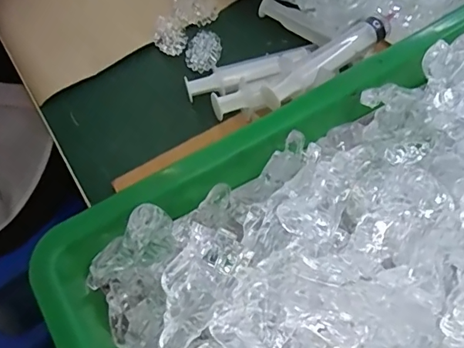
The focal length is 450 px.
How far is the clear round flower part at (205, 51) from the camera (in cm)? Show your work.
Edges: (202, 29), (202, 73)
Real size ≈ 3.6 cm
Size in pixels = 73 - 29 = 44 px
Depth = focal length * real size / size in pixels = 450 * 3.6 / 44 = 36.8 cm
